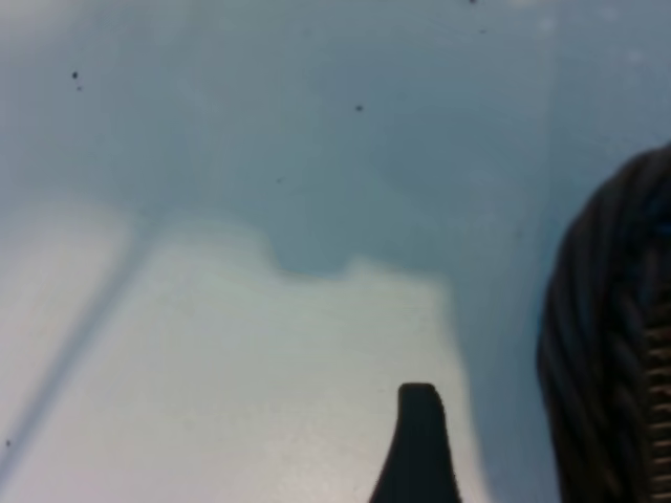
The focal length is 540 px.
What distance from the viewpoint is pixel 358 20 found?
15.5 centimetres

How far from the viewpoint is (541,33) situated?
15.5 cm

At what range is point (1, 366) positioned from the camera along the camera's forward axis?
0.159 metres

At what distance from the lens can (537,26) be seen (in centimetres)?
15.5

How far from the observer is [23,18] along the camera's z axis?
0.155m
